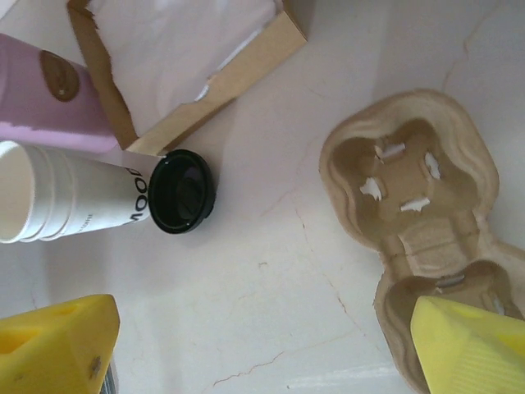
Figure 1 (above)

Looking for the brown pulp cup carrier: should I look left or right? Right
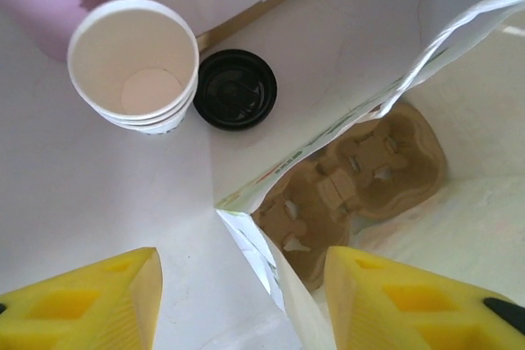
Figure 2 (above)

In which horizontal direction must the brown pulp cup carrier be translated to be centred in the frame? Left
